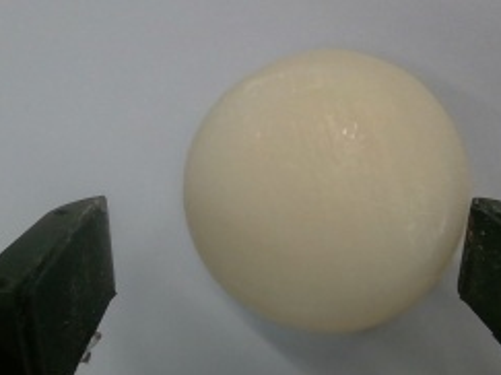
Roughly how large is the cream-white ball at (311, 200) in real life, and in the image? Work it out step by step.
Physical size ≈ 6.5 cm
Edge pixels: (200, 256), (455, 128)
Apparent size = √((455 - 200)² + (256 - 128)²) = 285 px
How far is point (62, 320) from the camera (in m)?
0.07
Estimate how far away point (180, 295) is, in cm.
13.5
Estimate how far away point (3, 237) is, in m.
0.15
